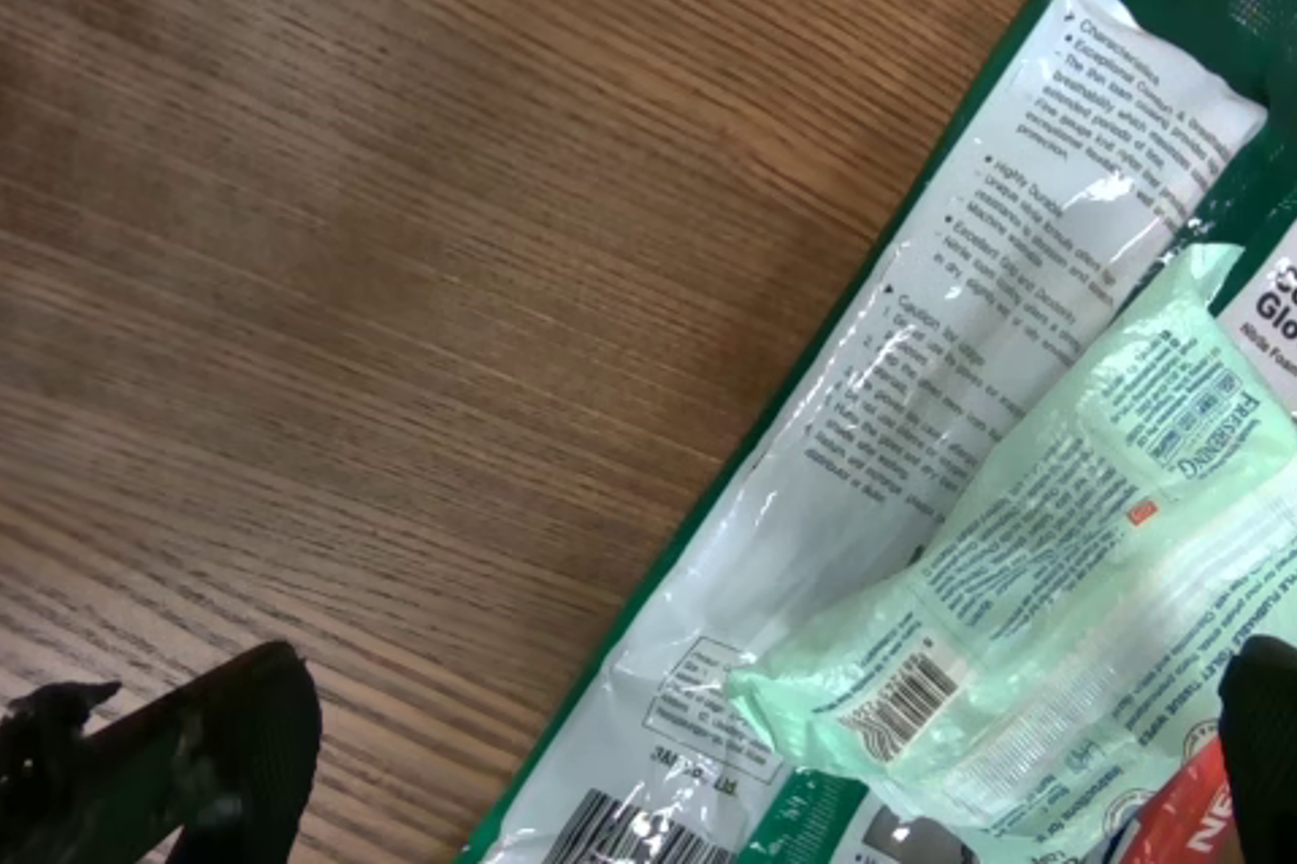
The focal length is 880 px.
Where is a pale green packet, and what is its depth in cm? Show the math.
Location: (997, 686)
Endpoints: (877, 795), (1284, 413)
Size in pixels = √((1284 - 877)² + (795 - 413)²) = 558 px
Physical size ≈ 10.6 cm
Depth = focal length × physical size / size in pixels = 880 × 10.6 / 558 = 16.7 cm
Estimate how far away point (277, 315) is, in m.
0.176
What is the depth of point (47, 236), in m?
0.168
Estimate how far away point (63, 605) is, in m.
0.175
